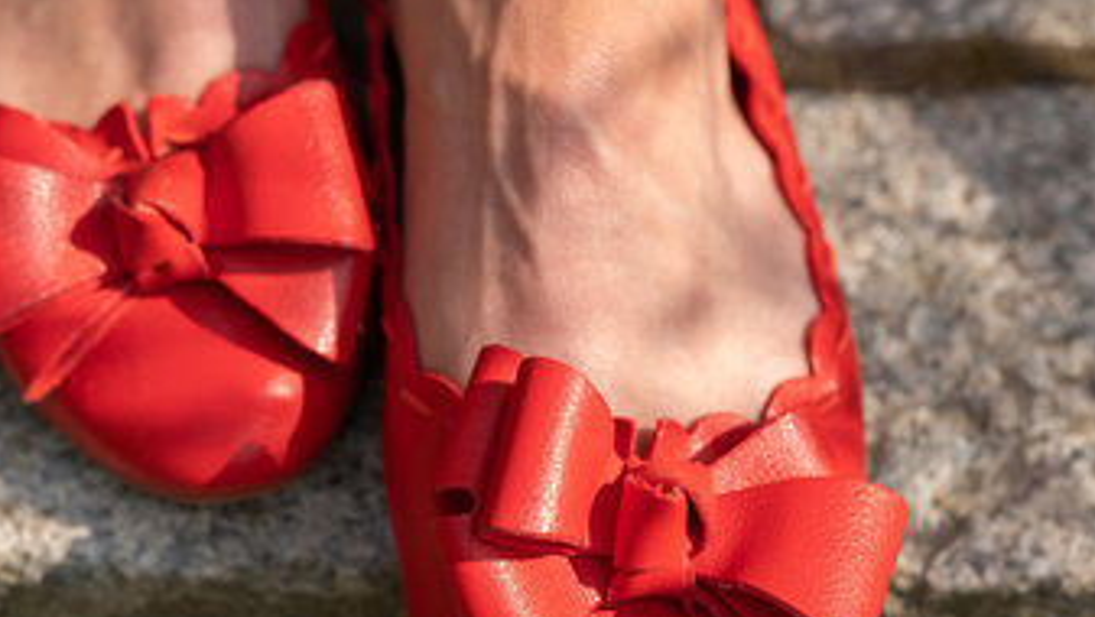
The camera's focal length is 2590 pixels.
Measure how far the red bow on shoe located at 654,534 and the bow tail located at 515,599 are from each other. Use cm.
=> ~2.6 centimeters
